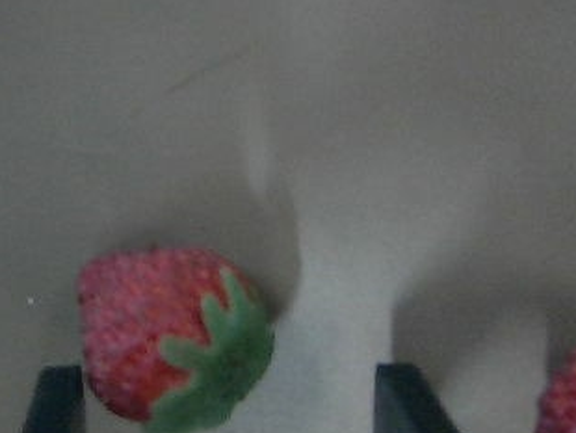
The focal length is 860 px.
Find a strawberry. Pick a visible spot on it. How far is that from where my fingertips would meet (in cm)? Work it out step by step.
Where the fingertips would meet: pixel (228, 414), depth ≈ 16.0 cm
Strawberry: pixel (179, 341), depth ≈ 13.6 cm
Forward = object depth - fingertip depth = 13.6 - 16.0 = -2.4 cm
Right of the fingertips ≈ -1.0 cm
Down from the fingertips ≈ -2.0 cm
Distance = sqrt(forward^2 + right^2 + down^2) = sqrt((-2.4)^2 + (-1.0)^2 + (-2.0)^2) = 3.3 cm
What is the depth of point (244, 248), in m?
0.159
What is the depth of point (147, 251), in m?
0.153
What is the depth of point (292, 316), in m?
0.160
